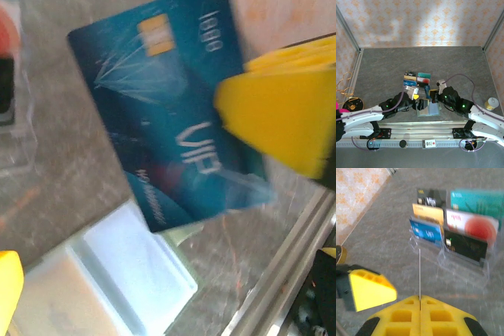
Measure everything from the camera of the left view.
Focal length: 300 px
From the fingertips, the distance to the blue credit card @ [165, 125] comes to 4.8 centimetres.
